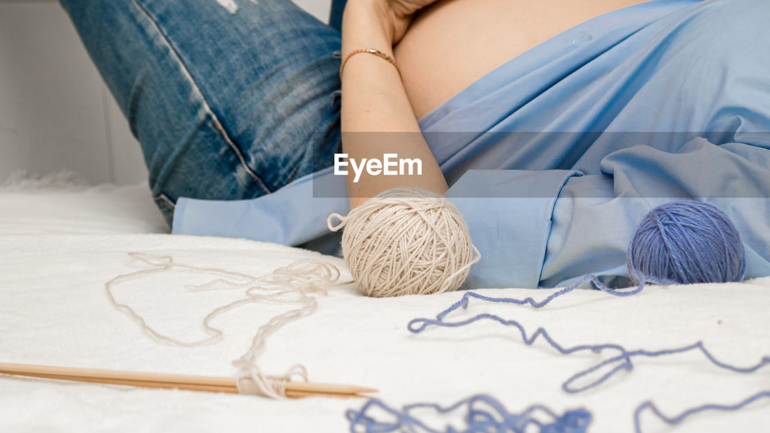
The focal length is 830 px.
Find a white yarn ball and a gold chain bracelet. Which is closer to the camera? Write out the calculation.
White yarn ball: at (405, 244), depth ≈ 52.8 cm
Gold chain bracelet: at (376, 54), depth ≈ 76.0 cm
Depths: 52.8 < 76.0
Closer to the camera: white yarn ball
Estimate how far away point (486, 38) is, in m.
0.763
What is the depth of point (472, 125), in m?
0.722
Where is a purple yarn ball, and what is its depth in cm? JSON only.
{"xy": [687, 245], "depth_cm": 50.9}
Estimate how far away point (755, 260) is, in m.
0.540
